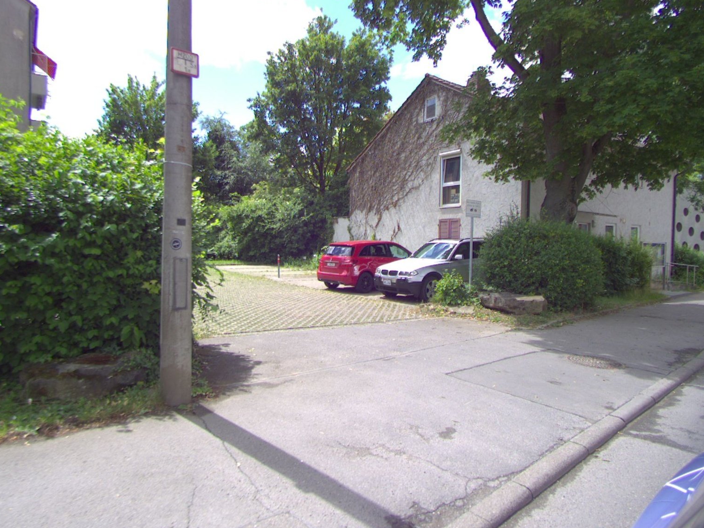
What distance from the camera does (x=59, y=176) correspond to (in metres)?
4.27

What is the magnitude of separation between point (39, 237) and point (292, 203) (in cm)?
2100

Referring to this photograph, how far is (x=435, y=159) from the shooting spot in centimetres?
2027

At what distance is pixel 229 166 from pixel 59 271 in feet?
116

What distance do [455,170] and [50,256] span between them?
1922 centimetres

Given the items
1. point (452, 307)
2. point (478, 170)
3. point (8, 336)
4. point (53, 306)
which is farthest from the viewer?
point (478, 170)

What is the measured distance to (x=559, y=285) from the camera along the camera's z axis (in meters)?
10.4

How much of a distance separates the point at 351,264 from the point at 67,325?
389 inches

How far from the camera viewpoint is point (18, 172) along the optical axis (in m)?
4.14

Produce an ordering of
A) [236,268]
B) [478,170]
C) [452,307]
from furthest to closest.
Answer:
[236,268], [478,170], [452,307]

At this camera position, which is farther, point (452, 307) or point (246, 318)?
point (452, 307)

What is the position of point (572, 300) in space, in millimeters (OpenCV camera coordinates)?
(4807, 761, 10581)

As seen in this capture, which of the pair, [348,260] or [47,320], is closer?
[47,320]

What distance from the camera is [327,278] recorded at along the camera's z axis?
14333 mm

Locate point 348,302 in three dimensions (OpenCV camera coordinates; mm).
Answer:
(-99, 900, 11296)

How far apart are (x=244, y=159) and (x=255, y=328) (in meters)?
31.6

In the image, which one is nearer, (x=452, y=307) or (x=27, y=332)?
(x=27, y=332)

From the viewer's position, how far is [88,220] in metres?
4.15

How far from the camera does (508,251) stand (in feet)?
35.6

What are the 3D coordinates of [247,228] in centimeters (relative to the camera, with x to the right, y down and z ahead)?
(-628, -203, 2720)

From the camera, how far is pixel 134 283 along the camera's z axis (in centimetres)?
459

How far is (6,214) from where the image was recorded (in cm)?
385

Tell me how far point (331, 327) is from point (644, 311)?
8111 millimetres
